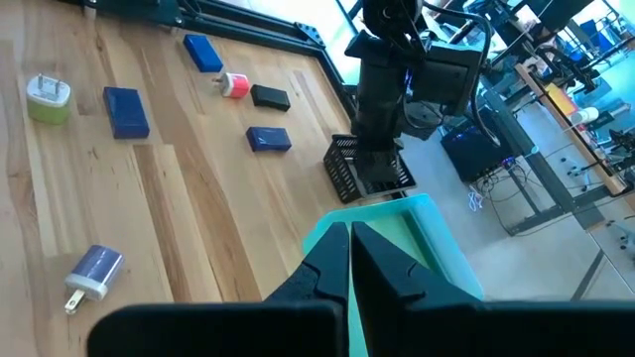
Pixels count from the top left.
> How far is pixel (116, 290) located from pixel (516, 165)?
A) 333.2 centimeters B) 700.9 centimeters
A)
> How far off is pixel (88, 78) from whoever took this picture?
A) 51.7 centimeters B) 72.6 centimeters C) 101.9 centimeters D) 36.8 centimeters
D)
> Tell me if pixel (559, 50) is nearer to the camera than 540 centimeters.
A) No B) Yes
B)
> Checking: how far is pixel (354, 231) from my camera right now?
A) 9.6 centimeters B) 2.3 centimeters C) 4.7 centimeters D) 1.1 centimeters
A)
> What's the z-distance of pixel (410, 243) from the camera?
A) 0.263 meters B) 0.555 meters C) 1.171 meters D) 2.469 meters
B)
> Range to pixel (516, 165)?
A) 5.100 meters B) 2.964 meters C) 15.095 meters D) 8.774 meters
B)
